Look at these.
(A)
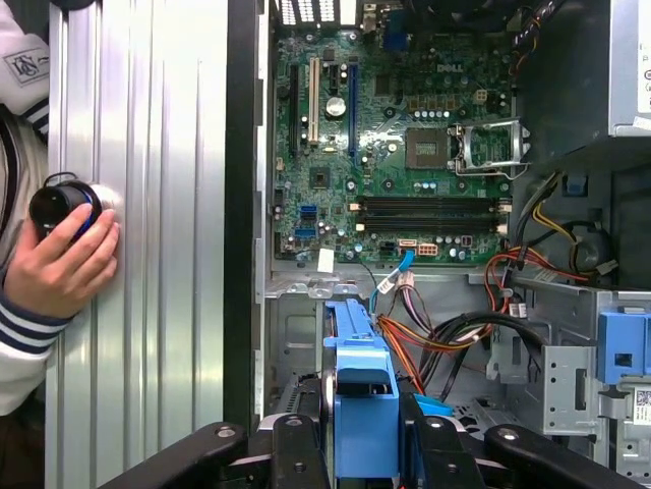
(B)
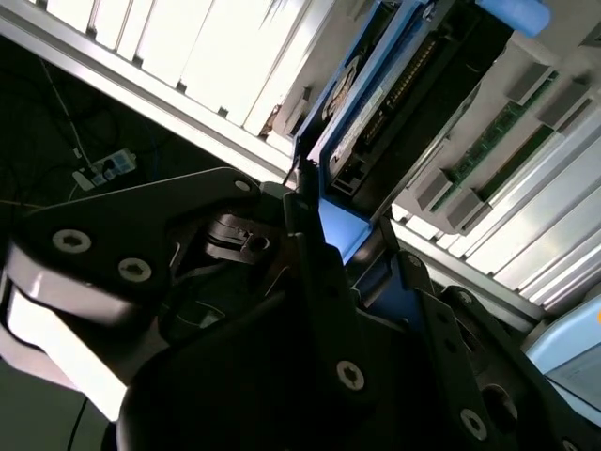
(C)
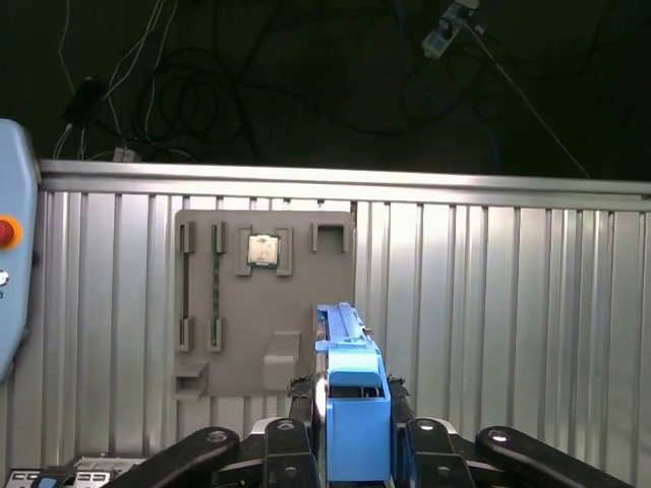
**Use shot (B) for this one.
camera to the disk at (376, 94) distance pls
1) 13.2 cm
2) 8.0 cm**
1

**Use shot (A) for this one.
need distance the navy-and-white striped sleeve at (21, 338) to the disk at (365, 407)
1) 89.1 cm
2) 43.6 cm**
2

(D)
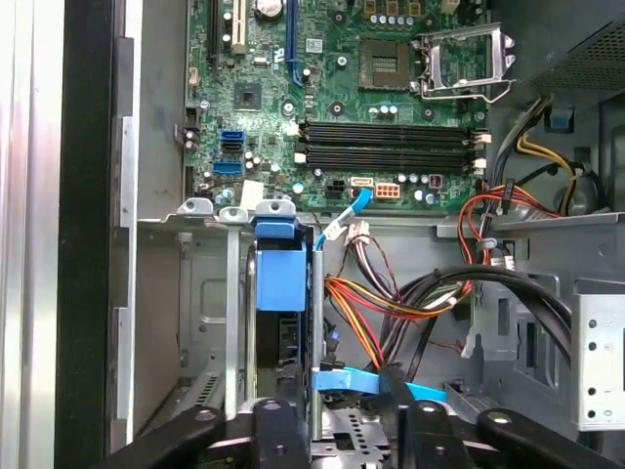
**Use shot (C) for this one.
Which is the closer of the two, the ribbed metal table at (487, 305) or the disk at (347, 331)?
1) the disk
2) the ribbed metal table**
1

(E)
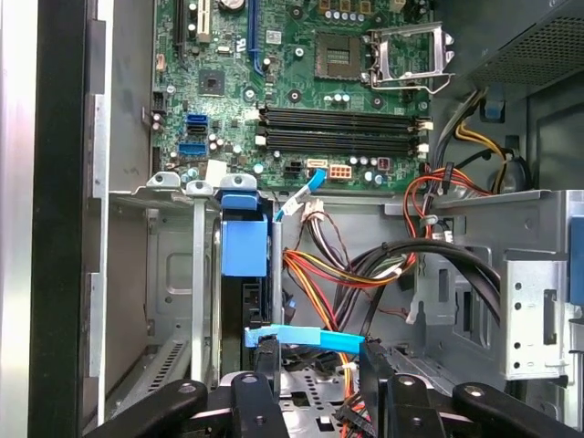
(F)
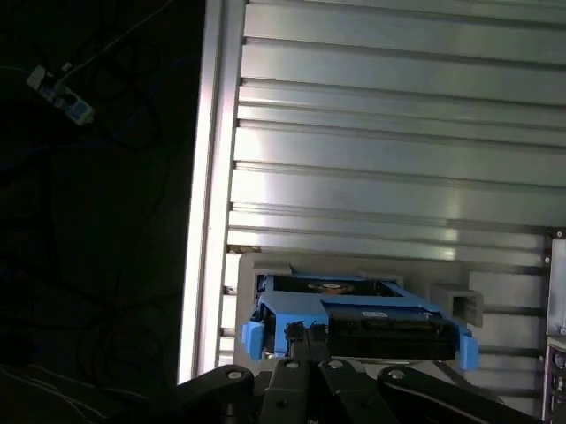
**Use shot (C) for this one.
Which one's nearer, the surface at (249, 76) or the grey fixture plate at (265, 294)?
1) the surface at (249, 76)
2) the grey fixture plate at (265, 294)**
2

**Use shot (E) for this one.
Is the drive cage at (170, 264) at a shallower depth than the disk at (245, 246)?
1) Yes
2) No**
2

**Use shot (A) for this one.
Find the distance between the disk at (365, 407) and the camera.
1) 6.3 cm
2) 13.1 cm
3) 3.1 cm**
2

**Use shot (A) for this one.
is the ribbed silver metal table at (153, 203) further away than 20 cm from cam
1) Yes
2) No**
1

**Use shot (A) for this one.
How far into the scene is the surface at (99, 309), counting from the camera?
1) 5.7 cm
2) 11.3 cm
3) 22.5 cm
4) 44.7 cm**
4

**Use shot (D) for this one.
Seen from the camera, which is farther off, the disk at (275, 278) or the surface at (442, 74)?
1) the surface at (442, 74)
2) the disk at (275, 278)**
1

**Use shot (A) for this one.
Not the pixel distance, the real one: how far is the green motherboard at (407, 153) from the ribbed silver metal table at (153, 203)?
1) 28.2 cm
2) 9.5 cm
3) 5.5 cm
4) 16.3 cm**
1

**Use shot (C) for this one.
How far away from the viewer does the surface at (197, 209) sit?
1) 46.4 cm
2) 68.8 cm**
1

